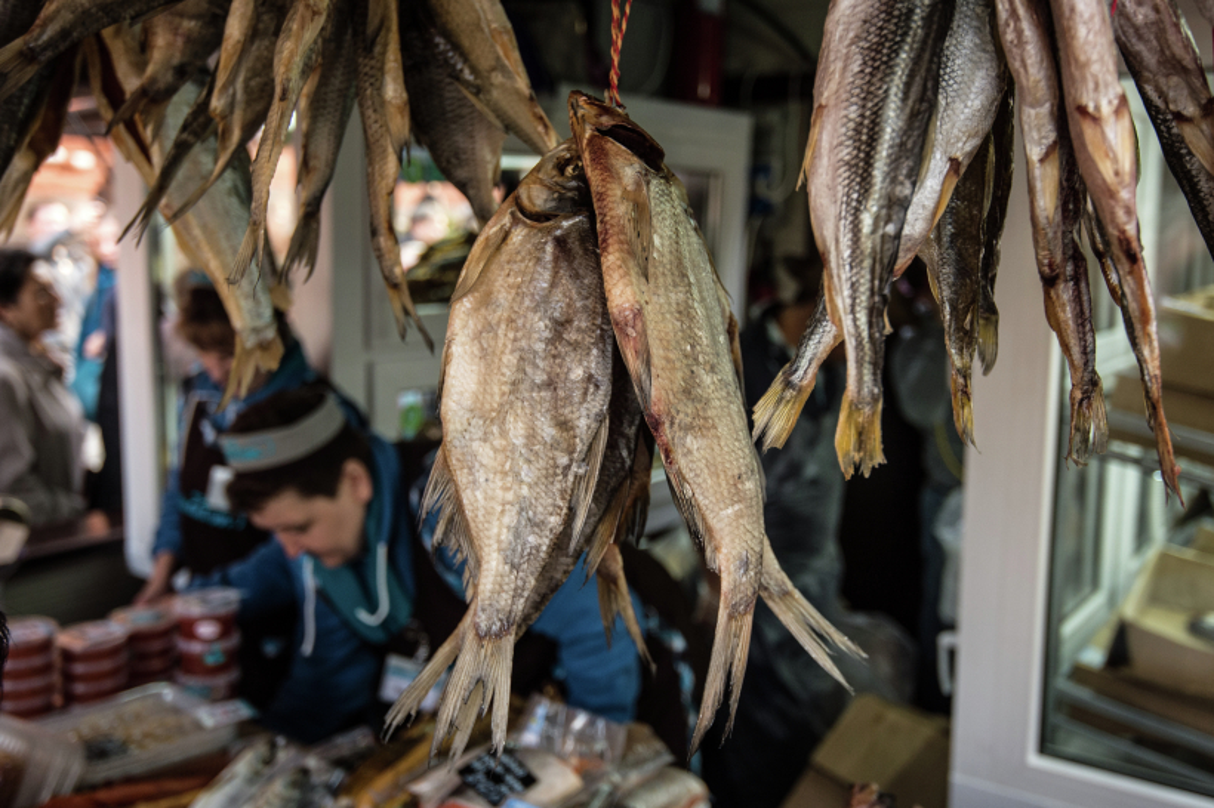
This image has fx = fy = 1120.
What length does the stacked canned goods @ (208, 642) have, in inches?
I'd guess 5.1 in.
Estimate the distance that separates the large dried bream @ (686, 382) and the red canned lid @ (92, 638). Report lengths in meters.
Approximately 0.947 m.
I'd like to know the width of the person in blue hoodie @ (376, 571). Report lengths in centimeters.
Something like 37.9 cm.
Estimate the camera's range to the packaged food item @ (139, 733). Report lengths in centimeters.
The camera is 116.2 cm from the packaged food item @ (139, 733).
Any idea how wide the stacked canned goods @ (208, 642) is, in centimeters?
Something like 7.1 cm.
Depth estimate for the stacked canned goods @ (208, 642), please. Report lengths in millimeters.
1311 mm.
